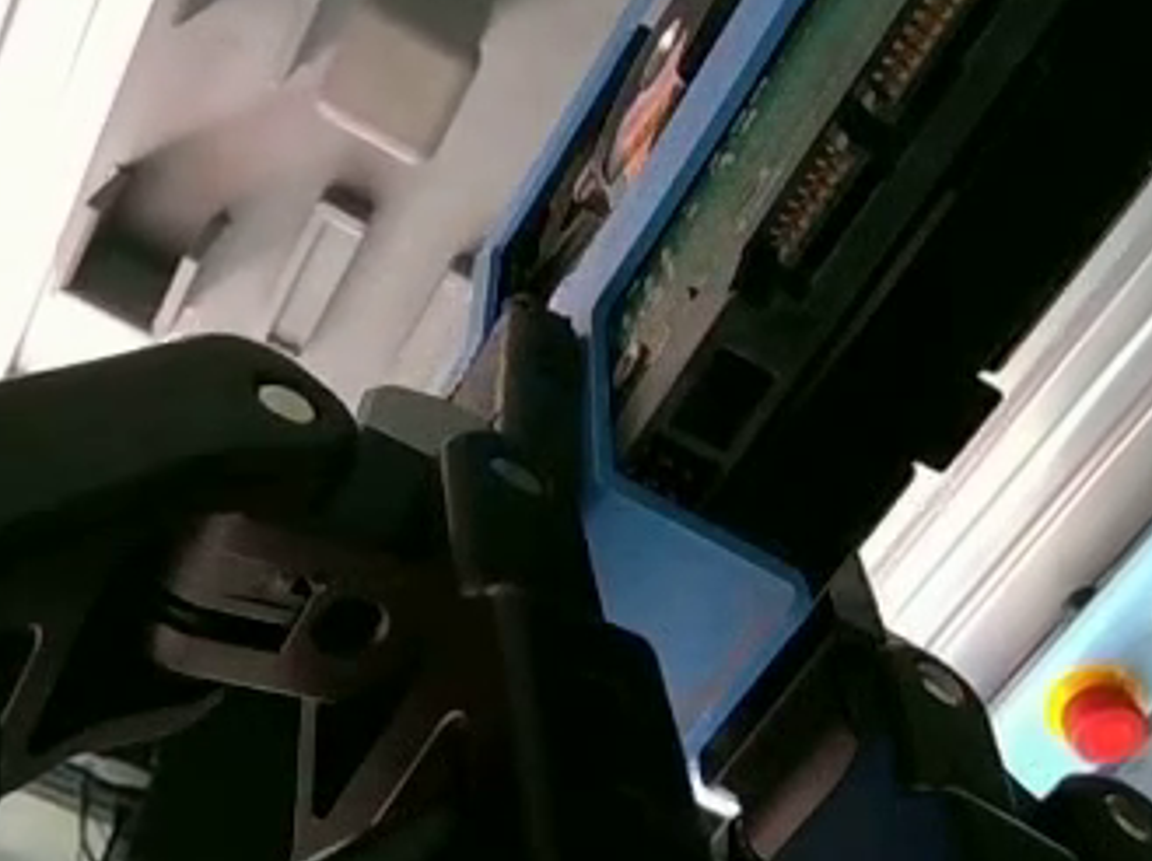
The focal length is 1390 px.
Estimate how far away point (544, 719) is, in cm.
8.9
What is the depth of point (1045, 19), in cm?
11.4
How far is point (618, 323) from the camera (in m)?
0.158
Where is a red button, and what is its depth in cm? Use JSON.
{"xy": [1101, 722], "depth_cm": 49.8}
